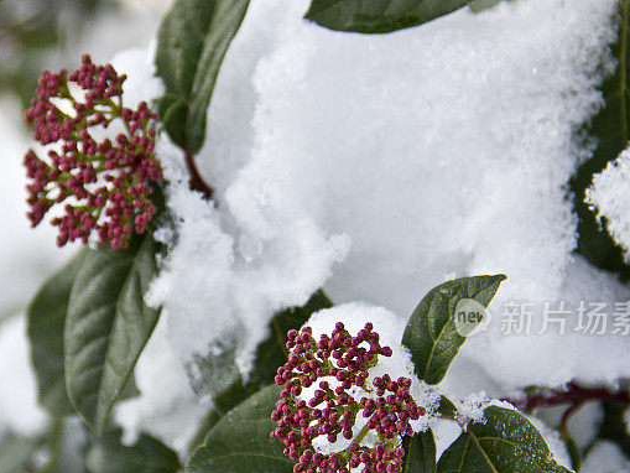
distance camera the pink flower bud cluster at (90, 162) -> approx. 33.2 cm
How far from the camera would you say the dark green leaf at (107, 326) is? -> approx. 34.2 cm
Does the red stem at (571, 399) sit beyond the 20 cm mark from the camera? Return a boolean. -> true
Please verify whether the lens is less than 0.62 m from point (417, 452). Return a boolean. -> true
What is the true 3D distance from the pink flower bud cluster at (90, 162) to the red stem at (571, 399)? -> approx. 17.5 cm
